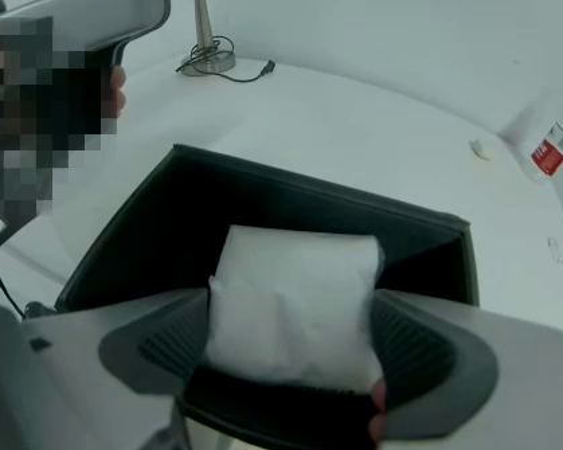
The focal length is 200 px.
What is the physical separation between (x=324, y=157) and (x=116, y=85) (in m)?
0.240

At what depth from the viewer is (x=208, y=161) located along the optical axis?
4.89 inches

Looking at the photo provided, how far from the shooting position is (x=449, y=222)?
10.1 cm

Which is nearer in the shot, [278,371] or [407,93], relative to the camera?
[278,371]

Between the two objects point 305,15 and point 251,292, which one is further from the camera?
point 305,15

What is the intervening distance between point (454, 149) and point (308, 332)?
40.1 centimetres

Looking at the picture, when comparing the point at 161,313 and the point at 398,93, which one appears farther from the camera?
the point at 398,93

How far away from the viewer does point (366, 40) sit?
32.4 cm

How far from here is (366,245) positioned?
9.8 centimetres

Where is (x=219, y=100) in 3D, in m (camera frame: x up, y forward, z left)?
(0.242, 0.341, 0.124)

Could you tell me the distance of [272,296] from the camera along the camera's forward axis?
0.093 meters

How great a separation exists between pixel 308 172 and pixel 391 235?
0.502 feet

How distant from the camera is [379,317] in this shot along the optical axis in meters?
0.080

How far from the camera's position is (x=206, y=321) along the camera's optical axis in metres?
0.091

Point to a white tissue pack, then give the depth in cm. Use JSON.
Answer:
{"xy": [293, 306], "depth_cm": 8.9}

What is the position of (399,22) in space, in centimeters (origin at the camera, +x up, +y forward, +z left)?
(41.4, 25.7, -25.3)

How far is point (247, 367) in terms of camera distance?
8.5 cm

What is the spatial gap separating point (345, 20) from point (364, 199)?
0.492m
